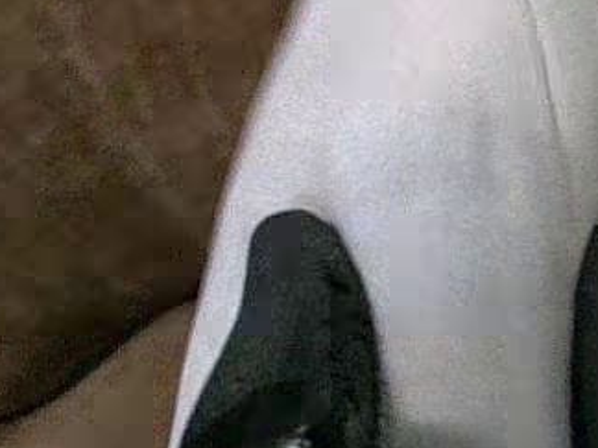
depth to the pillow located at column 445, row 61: 8 centimeters
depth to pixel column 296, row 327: 7 centimeters
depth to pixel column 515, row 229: 7 centimeters
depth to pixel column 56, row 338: 64 centimeters
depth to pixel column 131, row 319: 66 centimeters
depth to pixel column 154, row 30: 49 centimeters
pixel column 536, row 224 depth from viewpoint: 7 centimeters
